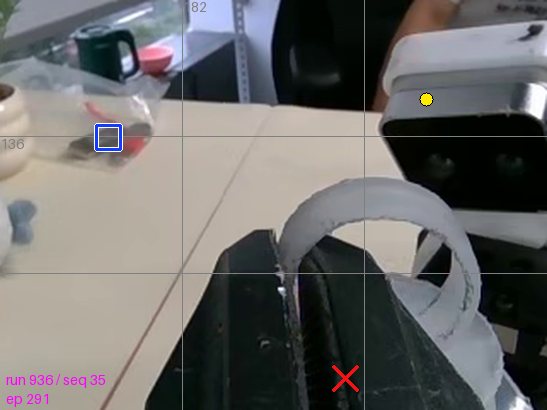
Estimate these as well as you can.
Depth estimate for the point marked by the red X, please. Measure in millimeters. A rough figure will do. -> 67 mm
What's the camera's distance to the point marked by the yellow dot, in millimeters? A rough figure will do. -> 164 mm
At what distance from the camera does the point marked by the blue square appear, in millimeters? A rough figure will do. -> 671 mm
